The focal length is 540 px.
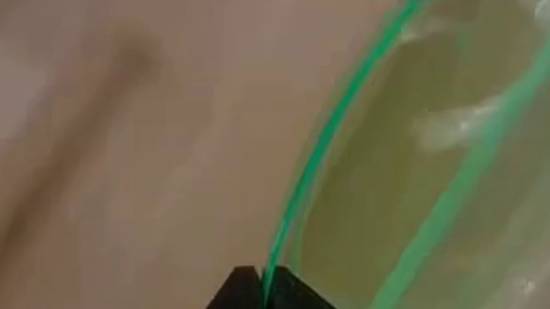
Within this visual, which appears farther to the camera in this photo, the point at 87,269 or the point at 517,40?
the point at 517,40

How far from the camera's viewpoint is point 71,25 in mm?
159

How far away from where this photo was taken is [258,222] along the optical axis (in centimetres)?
17.7

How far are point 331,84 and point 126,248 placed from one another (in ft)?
0.299

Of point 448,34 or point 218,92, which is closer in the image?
point 218,92

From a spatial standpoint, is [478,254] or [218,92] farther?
[478,254]

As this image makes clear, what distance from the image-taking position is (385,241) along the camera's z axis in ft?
0.649

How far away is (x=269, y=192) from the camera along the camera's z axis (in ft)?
0.591

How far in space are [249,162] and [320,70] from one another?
4.3 cm

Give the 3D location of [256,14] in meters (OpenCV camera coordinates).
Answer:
(-0.007, -0.047, 0.187)

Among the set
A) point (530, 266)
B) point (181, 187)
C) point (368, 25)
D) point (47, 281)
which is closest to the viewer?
point (47, 281)

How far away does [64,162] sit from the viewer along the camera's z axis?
0.153 m

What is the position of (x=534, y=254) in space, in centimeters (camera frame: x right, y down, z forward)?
(10.5, 4.1, 22.9)

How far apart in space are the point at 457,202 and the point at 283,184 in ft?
0.244

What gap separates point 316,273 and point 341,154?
0.139 feet

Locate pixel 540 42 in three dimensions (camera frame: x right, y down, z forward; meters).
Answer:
(0.110, -0.046, 0.244)

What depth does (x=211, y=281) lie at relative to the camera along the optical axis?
0.167m

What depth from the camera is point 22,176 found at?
5.78 inches

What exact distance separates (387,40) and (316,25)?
0.096 feet

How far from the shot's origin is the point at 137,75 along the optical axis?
16.6cm

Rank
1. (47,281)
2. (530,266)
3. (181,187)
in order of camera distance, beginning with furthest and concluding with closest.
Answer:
(530,266) > (181,187) > (47,281)

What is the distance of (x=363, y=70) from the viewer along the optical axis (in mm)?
203

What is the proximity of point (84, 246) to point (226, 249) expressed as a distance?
0.146ft
